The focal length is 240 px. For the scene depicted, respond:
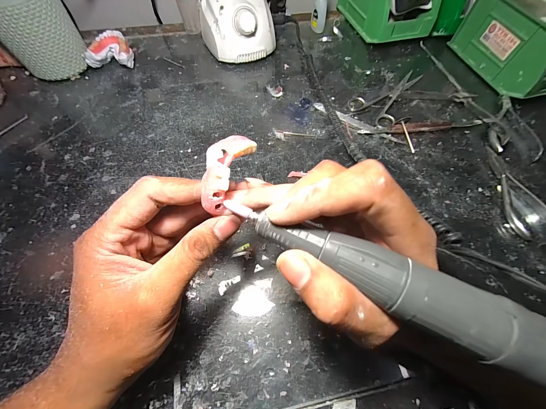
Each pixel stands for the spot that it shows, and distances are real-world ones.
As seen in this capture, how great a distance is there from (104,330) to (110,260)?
35 mm

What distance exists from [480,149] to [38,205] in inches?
21.12

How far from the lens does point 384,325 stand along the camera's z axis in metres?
0.11

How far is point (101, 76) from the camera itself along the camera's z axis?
0.37 meters

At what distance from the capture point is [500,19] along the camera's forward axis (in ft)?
1.15

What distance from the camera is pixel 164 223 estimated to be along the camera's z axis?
154mm

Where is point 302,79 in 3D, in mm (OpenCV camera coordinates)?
(46, -197, 377)

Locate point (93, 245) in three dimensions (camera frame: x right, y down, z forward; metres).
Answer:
(-0.097, 0.022, 0.129)

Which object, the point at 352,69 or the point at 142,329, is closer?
the point at 142,329

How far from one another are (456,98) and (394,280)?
385 millimetres

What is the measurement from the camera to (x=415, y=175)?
0.29 meters

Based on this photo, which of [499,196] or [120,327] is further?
[499,196]

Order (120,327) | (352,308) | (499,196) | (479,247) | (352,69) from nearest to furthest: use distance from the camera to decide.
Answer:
(352,308) → (120,327) → (479,247) → (499,196) → (352,69)

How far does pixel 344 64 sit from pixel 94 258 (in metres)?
0.43

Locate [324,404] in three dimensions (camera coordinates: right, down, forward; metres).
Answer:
(0.040, 0.158, 0.189)

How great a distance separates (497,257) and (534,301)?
4.5 centimetres

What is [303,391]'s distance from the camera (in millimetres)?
190

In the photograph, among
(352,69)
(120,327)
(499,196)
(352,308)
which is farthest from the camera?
(352,69)

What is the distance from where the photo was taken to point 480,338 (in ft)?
0.30

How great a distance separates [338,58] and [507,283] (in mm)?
387

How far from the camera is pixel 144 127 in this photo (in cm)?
32.1

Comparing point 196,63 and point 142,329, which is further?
point 196,63

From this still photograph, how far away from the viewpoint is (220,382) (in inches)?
7.52
